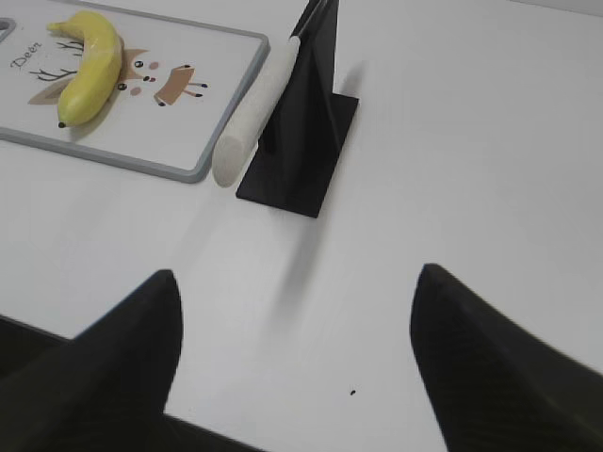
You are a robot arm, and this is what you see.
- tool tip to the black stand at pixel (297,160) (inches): 11.4
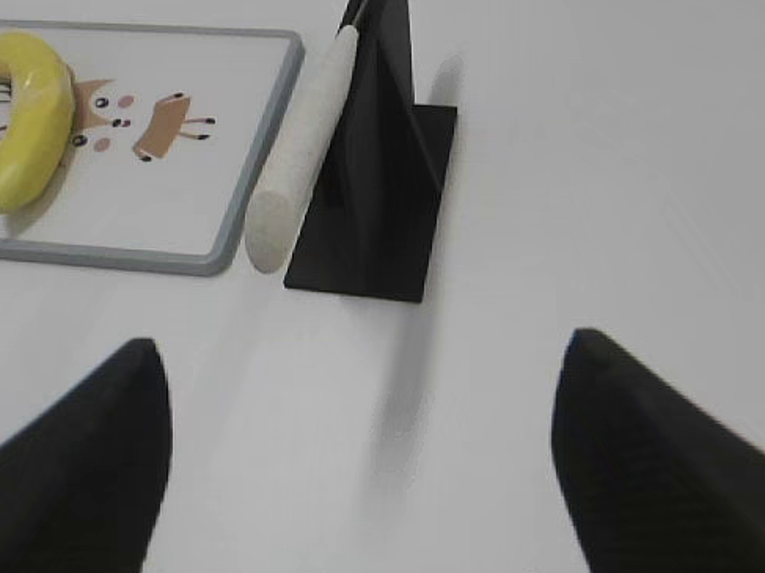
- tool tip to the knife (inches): 7.3
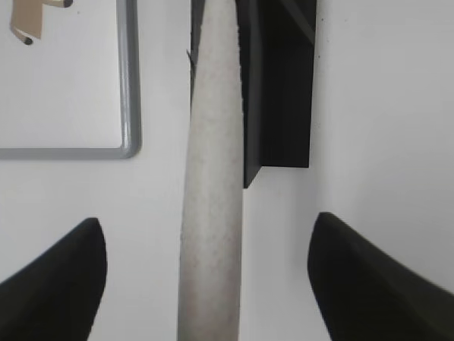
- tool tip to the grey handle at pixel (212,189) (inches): 0.9
